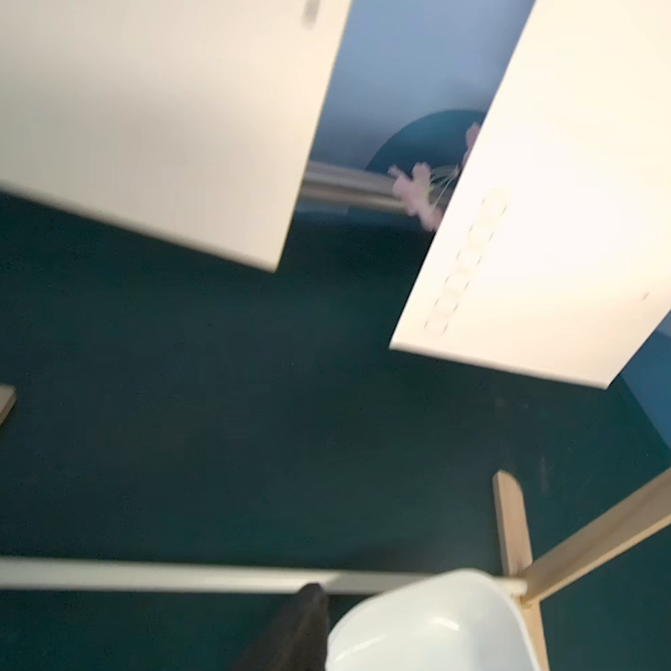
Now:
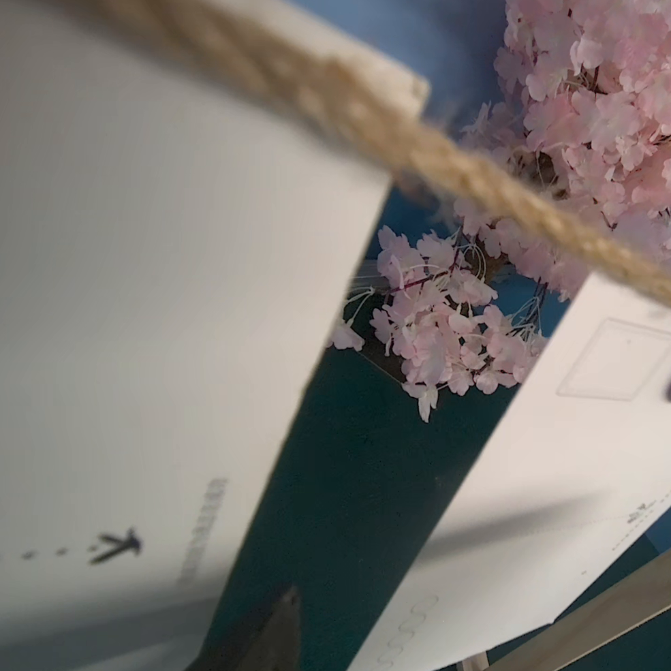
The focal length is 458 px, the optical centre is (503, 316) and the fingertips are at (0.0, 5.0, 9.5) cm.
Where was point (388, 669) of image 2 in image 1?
[445, 329]
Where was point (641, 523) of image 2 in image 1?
out of view
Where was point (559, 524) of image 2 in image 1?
[630, 161]
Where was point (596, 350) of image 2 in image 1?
out of view
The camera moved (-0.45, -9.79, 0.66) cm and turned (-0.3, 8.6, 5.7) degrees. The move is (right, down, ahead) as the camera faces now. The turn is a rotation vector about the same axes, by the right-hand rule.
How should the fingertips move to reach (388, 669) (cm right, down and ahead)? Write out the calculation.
In image 1: (445, 329)
Lens distortion: small
With the camera's turn undone = (445, 329) rotated by (0.3, -8.6, -5.7) degrees = (375, 336)
Shift in y = 336 − 669 = -333 px
Pixels from centre = 336 − 316 = 20 px
Depth = (focal length × move down − pixels from centre × move ahead) ÷ shift = (458 × (-9.79) − 20 × 0.66) ÷ (-333) = (-4483.82 − 13.2) ÷ (-333) = -4497.02 ÷ (-333) = 13.5 cm
Right of the camera ≈ -3.4 cm
Down from the camera ≈ 9.7 cm
Offset = (right, down, depth) − fingertips = (-3.4, 9.7, 13.5) − (0.0, 5.0, 9.5) = (-3.4, 4.7, 4.0) cm
Between the fingers? no
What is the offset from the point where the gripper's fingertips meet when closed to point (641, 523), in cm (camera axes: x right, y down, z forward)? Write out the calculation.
In image 1: out of view, so can't triangulate
Depth ≈ 15.3 cm
Right of the camera ≈ 4.6 cm
Down from the camera ≈ 6.4 cm
Offset = (right, down, depth) − fingertips = (4.6, 6.4, 15.3) − (0.0, 5.0, 9.5) = (4.6, 1.4, 5.8) cm
Between the fingers? no
